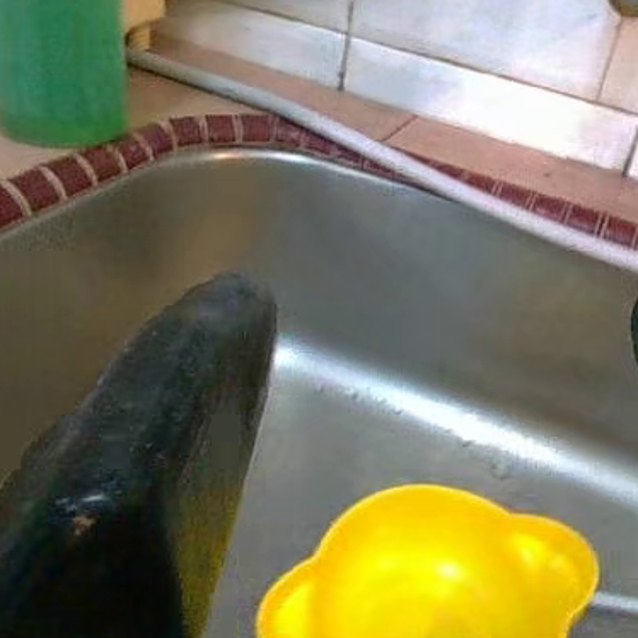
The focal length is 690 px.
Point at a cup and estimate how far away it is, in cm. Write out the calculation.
Pixel: (429, 604)
Edge pixels: (272, 585), (597, 585)
Size in pixels = 597 − 272 = 325 px
Real size ≈ 13.4 cm
Depth = focal length × real size / size in pixels = 690 × 13.4 / 325 = 28.4 cm
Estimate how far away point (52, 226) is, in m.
0.30
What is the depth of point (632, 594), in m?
0.34
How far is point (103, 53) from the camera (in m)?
0.31
